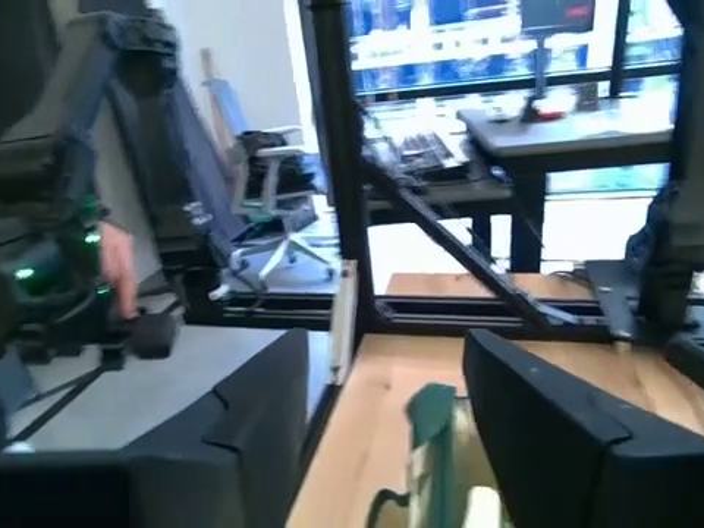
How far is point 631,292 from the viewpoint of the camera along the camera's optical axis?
612 millimetres

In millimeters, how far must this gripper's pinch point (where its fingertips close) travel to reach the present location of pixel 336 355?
467

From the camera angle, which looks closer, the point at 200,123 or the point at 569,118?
the point at 569,118

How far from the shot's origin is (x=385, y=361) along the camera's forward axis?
580 millimetres

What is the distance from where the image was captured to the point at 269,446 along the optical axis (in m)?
0.071

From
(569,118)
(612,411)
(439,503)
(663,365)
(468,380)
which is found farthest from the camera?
(569,118)

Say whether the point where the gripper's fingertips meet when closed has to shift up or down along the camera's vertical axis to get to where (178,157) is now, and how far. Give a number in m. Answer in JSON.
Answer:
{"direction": "up", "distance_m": 0.161}

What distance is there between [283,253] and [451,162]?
80.18 inches

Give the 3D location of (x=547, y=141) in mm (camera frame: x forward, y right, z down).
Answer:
(913, 376, -235)

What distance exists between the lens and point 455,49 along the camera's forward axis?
3269 mm

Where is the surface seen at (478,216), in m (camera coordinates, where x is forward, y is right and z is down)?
(0.978, 0.260, -0.098)

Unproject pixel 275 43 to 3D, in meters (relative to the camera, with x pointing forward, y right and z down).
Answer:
(3.106, -0.506, -1.449)

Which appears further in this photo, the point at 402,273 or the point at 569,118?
the point at 569,118

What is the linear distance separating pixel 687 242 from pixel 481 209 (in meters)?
0.496

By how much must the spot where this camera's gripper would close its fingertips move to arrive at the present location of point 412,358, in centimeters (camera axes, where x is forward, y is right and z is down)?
(47.0, 6.4, 9.7)

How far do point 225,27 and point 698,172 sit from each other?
10.412 ft

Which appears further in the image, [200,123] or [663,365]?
[200,123]

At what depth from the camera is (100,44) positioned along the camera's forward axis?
0.520 m

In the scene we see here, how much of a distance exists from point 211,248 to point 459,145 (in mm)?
751

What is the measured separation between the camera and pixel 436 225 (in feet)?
1.840

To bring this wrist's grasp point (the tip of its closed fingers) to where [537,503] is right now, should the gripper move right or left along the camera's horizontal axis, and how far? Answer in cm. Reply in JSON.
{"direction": "right", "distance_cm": 1.9}

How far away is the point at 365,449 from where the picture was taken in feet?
1.497

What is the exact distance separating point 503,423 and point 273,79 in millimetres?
3390

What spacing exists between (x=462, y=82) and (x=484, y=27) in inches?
14.64

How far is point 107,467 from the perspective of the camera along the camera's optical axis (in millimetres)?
34

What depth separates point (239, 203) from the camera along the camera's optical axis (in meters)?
2.700

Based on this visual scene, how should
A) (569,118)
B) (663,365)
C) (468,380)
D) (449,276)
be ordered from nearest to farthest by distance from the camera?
1. (468,380)
2. (663,365)
3. (449,276)
4. (569,118)
